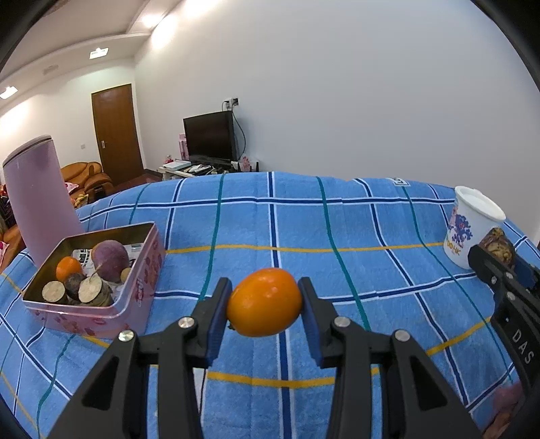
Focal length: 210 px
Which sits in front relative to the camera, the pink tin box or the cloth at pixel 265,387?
The cloth.
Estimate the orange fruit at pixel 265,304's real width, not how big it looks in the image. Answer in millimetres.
38 millimeters.
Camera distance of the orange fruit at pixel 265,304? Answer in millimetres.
91 millimeters.
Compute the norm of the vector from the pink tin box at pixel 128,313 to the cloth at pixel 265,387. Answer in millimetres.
129 millimeters.
